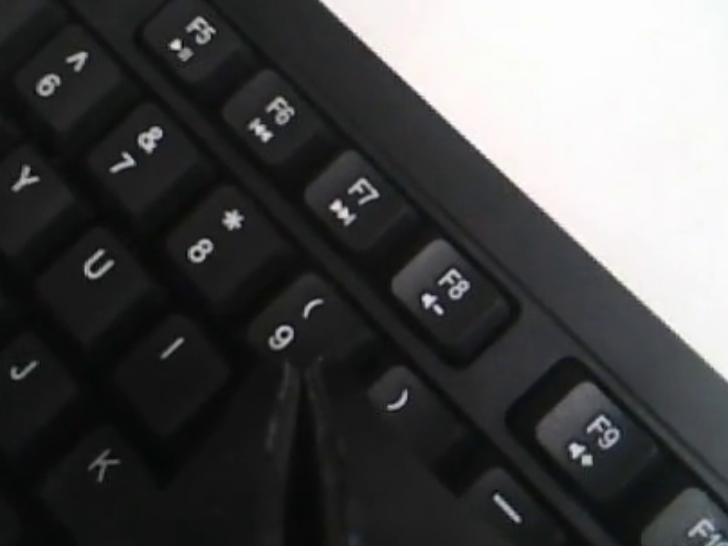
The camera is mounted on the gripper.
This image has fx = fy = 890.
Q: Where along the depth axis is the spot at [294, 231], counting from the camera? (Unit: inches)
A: about 5.2 inches
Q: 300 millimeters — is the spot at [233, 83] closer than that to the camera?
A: yes
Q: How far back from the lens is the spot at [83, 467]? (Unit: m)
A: about 0.130 meters
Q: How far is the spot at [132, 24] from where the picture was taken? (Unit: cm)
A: about 14.0 centimeters
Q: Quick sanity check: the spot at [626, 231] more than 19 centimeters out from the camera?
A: no
